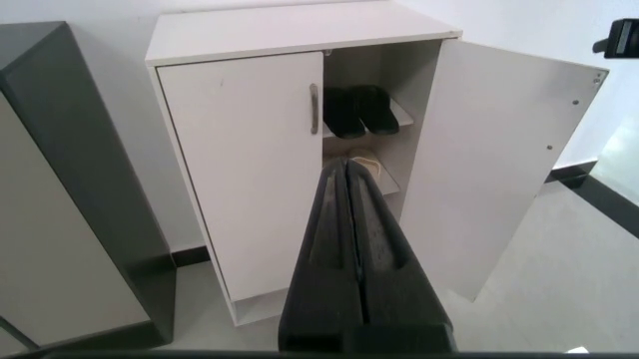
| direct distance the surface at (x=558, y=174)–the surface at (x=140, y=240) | 165.4 cm |
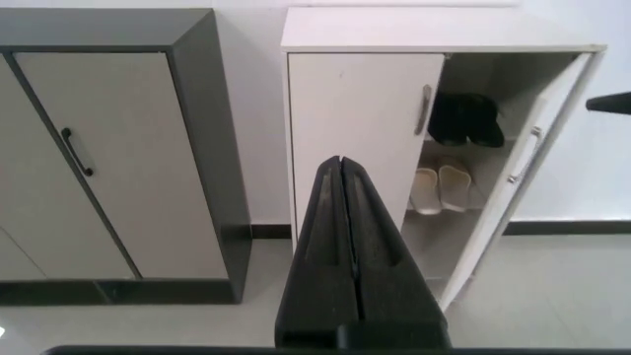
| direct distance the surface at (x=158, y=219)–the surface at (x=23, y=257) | 43.2 cm |
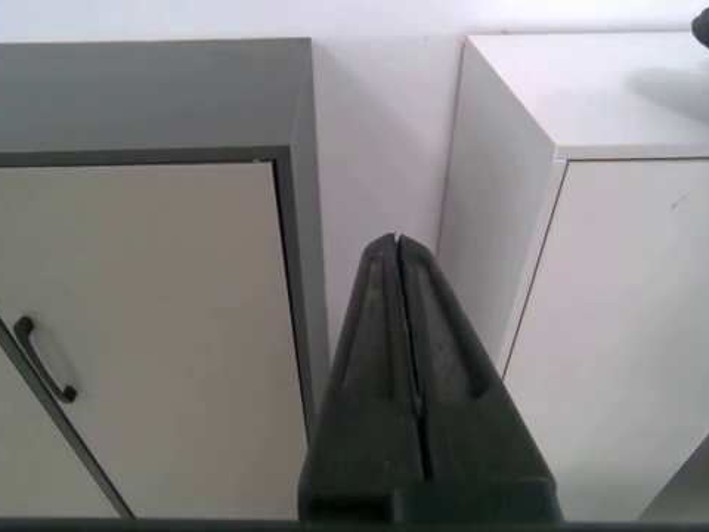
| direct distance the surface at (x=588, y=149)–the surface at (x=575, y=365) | 22.4 cm |
